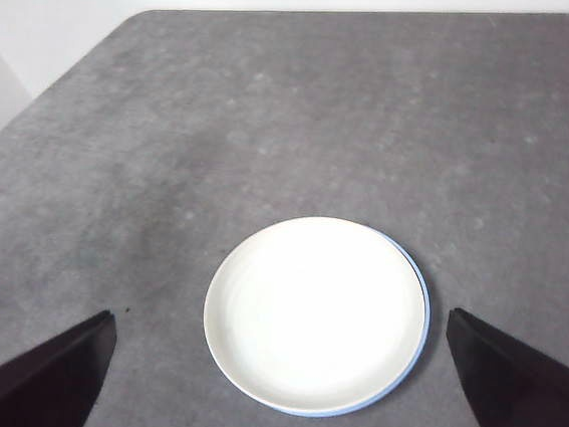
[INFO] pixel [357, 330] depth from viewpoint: 421 mm
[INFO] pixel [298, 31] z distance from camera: 786 mm
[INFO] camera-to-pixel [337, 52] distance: 718 mm
